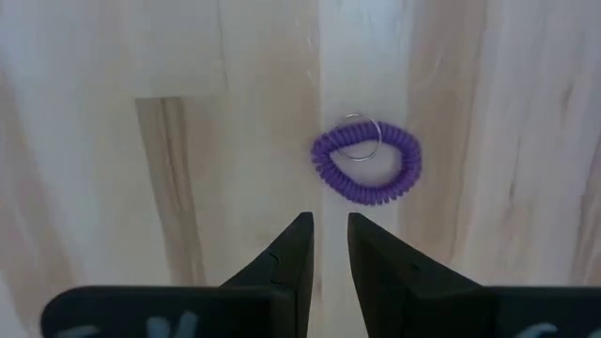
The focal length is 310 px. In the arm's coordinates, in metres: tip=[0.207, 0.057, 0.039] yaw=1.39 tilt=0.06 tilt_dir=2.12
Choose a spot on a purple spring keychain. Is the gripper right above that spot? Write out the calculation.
Purple spring keychain: at (347, 135)
Spot straight below the gripper: (319, 176)
Gap right in the image ≈ 0.013 m
Gap up in the image ≈ 0.021 m
Image right, in the arm's axes = (cos(yaw), sin(yaw)) = (cos(1.39), sin(1.39)) = (0.180, 0.984)
Image up, in the arm's axes = (-sin(yaw), cos(yaw)) = (-0.984, 0.180)
Move = gap right × image right + gap up × image up = 0.013 × (0.180, 0.984) + 0.021 × (-0.984, 0.180) = (-0.018, 0.017) m
Goal = tip + move = (0.207, 0.057) + (-0.018, 0.017) = (0.189, 0.074) m
Length of the move = √((-0.018)² + 0.017²) = 0.025 m
Lined up (within 0.02 m)? 0.025 ≥ 0.02, so no
